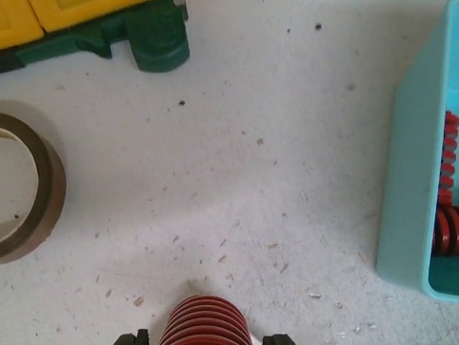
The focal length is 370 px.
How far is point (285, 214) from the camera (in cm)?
23.6
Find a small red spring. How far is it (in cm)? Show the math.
Location: (452, 121)
Edges: (444, 205), (452, 114)
Apparent size = sqrt((452 - 444)**2 + (205 - 114)**2) = 91 px
True size ~ 5.1 cm
Distance from the camera = focal length * true size / apparent size = 370 * 5.1 / 91 = 20.7 cm
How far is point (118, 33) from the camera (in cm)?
24.8
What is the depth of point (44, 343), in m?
0.23
